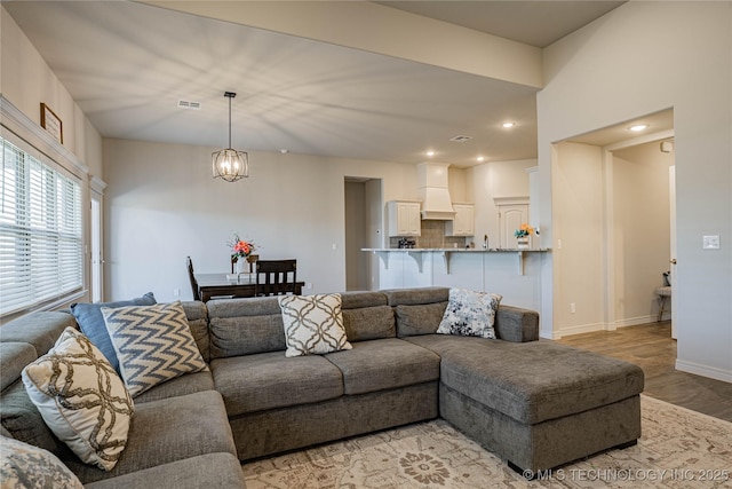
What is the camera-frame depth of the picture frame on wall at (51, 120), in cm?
366.6
